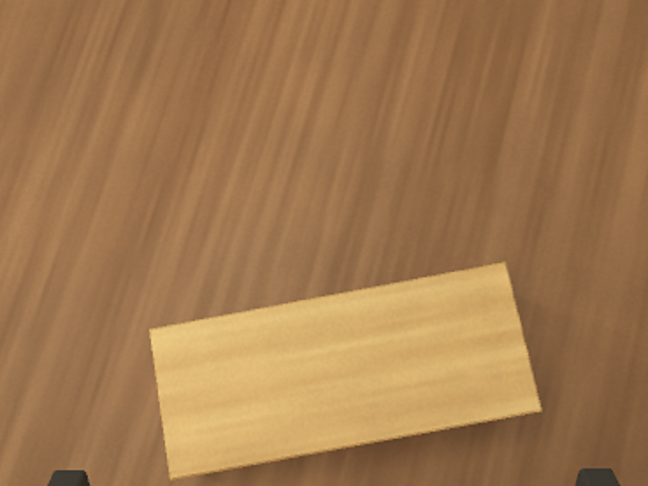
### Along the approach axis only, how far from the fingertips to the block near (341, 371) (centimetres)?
About 2.8 centimetres.

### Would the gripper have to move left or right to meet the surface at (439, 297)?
Right.

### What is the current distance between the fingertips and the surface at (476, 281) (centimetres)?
About 5.5 centimetres.

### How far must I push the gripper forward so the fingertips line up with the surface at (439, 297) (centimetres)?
About 3.8 centimetres.

